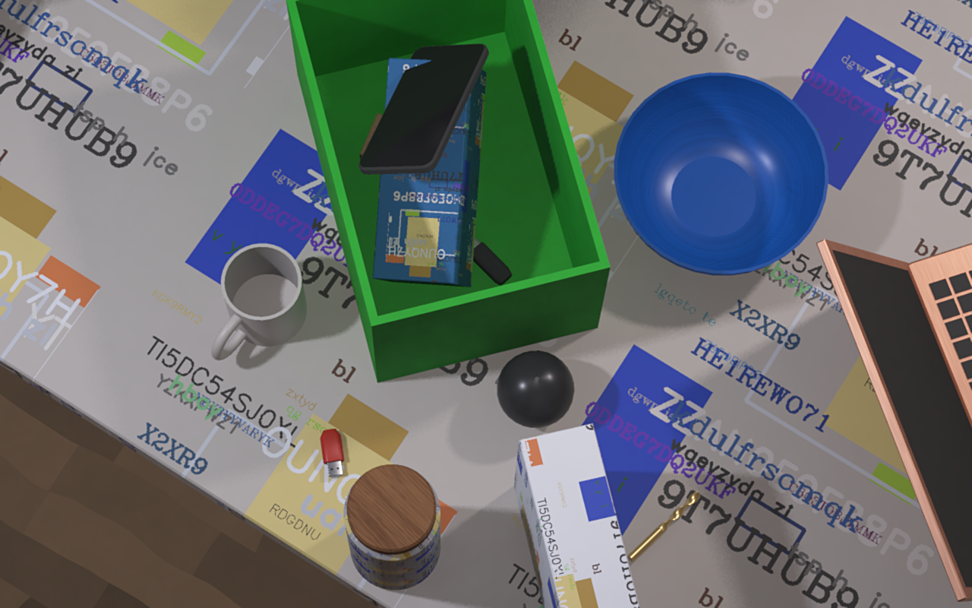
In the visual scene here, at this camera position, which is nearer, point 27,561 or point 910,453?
point 910,453

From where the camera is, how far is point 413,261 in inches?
79.77

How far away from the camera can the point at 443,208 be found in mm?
2022

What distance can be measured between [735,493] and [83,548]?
2.960 ft

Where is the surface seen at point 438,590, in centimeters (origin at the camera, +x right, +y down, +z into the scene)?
(-4.0, 24.4, 202.2)

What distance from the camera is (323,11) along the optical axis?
6.664 feet

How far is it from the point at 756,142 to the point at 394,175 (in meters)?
0.338

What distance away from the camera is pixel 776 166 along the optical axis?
2127 mm

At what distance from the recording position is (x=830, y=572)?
2.032 meters

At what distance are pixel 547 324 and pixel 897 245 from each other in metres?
0.332

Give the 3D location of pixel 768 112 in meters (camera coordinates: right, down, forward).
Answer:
(0.251, -0.171, 2.116)

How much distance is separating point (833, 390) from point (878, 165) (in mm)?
216

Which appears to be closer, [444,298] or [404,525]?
[404,525]

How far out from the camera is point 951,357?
2.078 metres

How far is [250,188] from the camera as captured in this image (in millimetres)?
2128

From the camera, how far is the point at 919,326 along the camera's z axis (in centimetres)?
205.0

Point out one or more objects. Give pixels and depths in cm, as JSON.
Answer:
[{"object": "mug", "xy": [260, 299], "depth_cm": 209.3}, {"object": "ball", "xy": [535, 389], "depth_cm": 200.8}]
